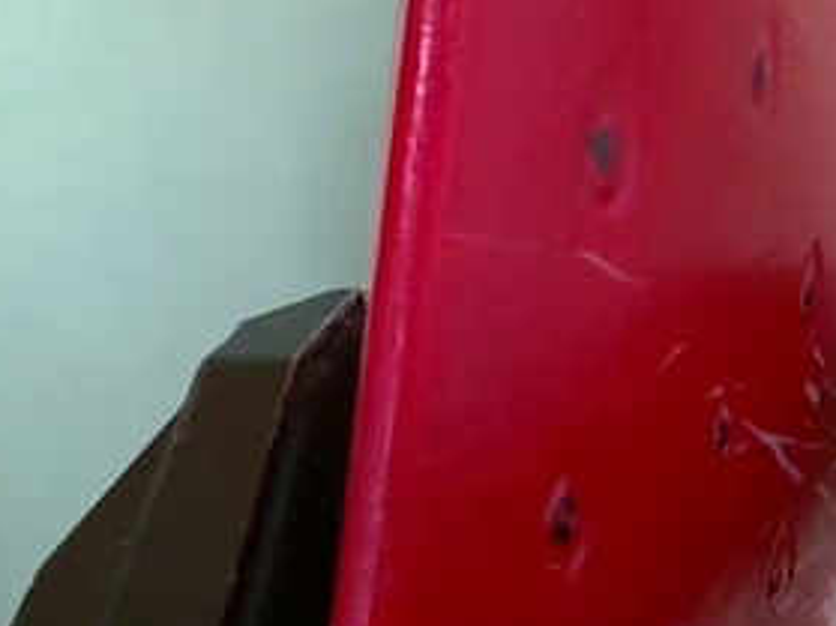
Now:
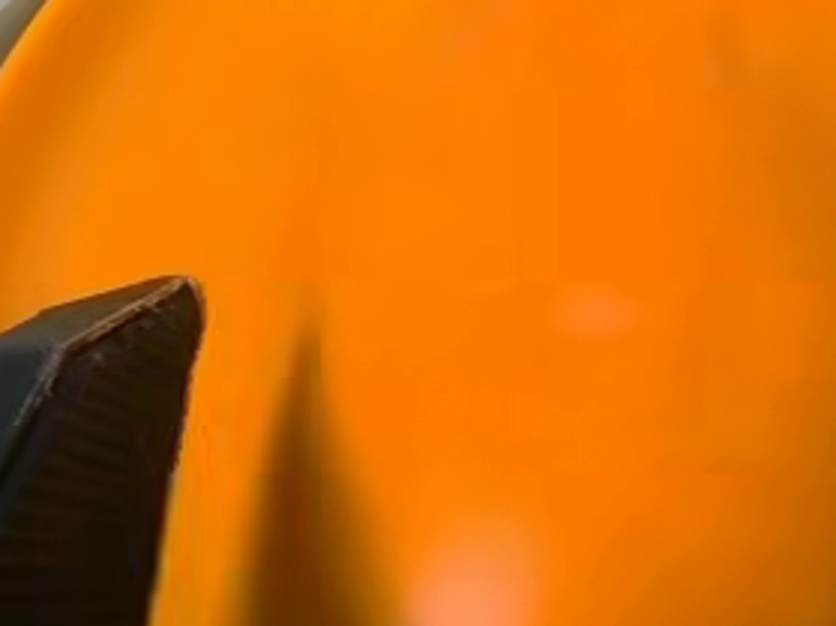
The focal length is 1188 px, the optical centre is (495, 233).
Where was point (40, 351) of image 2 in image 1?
on the gripper
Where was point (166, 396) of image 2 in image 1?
on the gripper
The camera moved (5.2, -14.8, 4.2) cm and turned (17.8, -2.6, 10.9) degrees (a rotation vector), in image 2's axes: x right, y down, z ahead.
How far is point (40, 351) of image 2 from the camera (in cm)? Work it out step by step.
Same point in image 1: it moves with the camera, so can't triangulate
Depth ~ 7.7 cm
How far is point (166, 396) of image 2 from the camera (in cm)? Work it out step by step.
Same point in image 1: it moves with the camera, so can't triangulate
Depth ~ 8.6 cm
